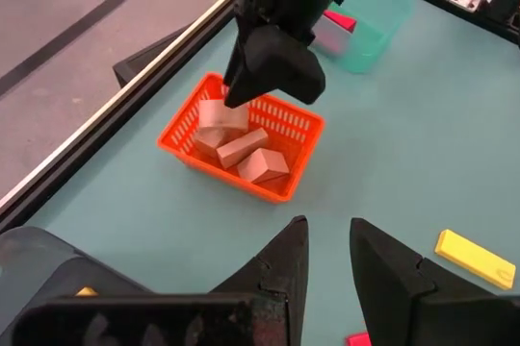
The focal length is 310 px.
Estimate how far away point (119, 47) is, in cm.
142.5
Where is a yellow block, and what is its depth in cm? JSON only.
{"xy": [456, 248], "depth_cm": 36.0}
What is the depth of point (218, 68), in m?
0.440
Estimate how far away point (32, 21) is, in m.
1.420
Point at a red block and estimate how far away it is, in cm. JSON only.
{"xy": [345, 20], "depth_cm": 46.4}
